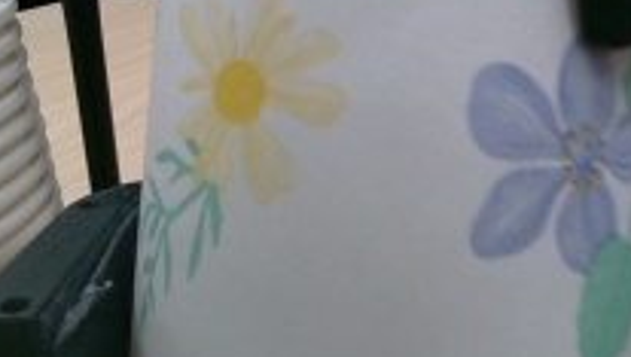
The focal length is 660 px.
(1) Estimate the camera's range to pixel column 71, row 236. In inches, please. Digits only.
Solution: 3.1
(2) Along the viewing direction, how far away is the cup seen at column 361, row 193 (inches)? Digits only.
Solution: 2.1
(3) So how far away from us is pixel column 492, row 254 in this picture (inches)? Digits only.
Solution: 2.1
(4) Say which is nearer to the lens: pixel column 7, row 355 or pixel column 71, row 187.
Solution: pixel column 7, row 355
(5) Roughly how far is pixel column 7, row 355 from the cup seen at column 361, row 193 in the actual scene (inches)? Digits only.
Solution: 1.5
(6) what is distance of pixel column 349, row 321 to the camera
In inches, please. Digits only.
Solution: 2.2
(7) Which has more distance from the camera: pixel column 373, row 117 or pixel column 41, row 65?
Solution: pixel column 41, row 65
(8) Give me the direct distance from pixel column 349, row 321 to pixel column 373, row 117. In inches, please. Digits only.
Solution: 0.7
